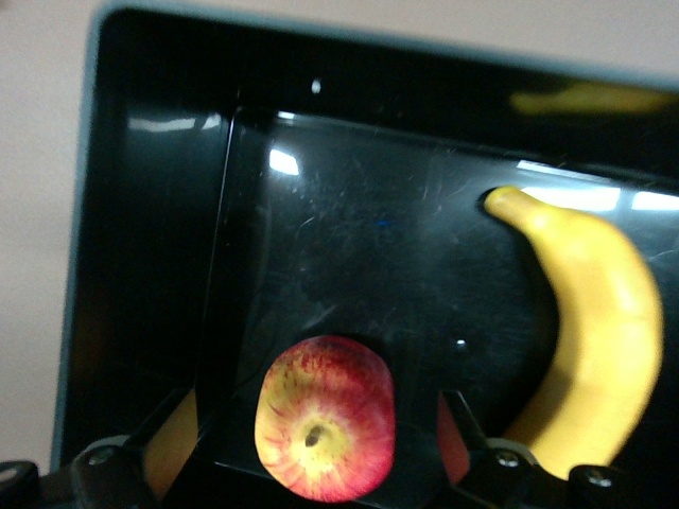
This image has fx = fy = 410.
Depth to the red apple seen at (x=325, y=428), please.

17.5 centimeters

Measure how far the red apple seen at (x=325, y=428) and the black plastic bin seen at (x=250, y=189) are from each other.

13.3 centimeters

